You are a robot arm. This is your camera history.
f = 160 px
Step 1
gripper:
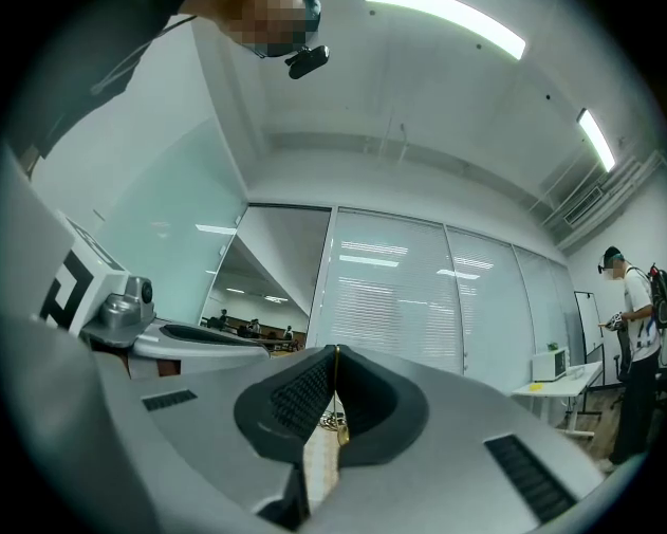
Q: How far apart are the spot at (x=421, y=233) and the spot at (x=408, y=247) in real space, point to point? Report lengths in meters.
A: 0.25
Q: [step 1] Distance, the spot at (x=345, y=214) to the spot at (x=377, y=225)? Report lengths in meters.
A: 0.31
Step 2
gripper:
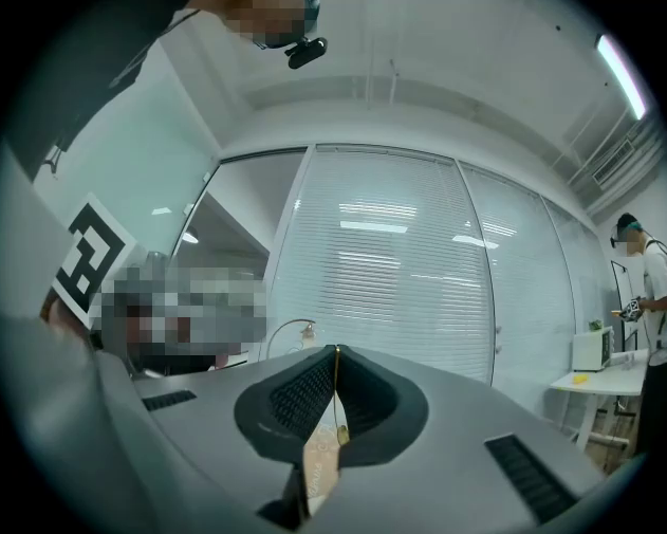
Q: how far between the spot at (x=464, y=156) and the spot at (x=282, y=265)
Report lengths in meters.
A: 1.59
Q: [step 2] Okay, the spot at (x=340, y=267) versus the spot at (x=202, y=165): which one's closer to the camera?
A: spot at (x=340, y=267)
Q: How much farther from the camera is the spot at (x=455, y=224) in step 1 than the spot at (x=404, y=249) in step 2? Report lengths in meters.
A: 0.67
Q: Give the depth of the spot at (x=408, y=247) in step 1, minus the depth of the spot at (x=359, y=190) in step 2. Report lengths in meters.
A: 0.42
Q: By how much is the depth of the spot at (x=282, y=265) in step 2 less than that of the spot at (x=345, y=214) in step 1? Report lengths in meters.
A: 0.68
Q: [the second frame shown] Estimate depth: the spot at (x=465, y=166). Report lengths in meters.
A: 0.91
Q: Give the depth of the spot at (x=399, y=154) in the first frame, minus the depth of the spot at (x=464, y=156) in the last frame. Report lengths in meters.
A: 0.86
